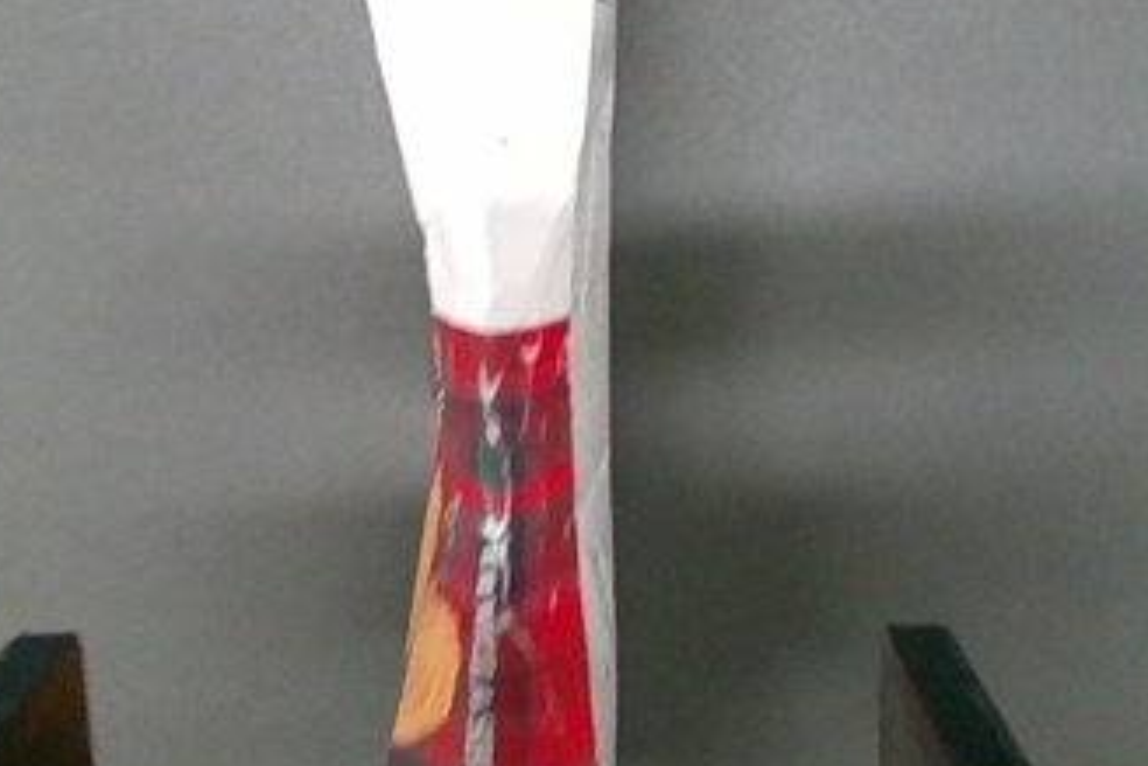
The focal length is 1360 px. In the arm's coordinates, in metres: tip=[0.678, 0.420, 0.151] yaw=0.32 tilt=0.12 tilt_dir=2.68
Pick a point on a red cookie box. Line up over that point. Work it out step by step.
Red cookie box: pixel (484, 403)
Going straight down, the gripper lands at: (513, 537)
Gap right in the picture ≈ -0.004 m
Gap up in the picture ≈ 0.020 m
Picture right, in the arm's axes = (cos(yaw), sin(yaw)) = (cos(0.32), sin(0.32)) = (0.949, 0.315)
Picture up, in the arm's axes = (-sin(yaw), cos(yaw)) = (-0.315, 0.949)
Move = gap right * picture right + gap up * picture up = -0.004 * (0.949, 0.315) + 0.020 * (-0.315, 0.949) = (-0.010, 0.018) m
Target = tip + move = (0.678, 0.420) + (-0.010, 0.018) = (0.668, 0.438) m
Distance to move = sqrt((-0.010)^2 + 0.018^2) = 0.021 m
Lined up before the move (within 0.02 m)? 0.021 >= 0.02, so no
